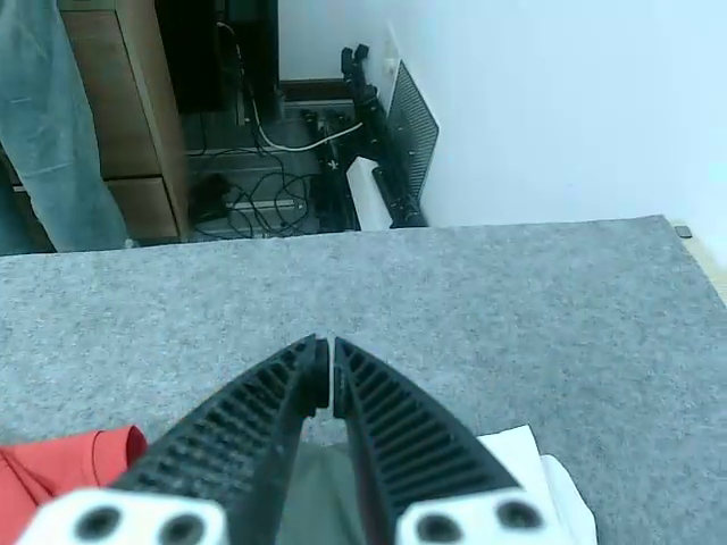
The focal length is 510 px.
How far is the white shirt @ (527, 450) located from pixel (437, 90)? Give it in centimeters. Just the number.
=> 88.3
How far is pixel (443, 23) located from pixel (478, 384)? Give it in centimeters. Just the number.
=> 84.9
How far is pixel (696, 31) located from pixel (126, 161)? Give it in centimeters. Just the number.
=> 101.9
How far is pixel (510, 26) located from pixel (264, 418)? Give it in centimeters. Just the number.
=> 81.4
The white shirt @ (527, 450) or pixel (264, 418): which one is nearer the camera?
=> pixel (264, 418)
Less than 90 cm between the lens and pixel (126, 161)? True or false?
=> False.
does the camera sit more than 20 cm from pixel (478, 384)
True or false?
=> True.
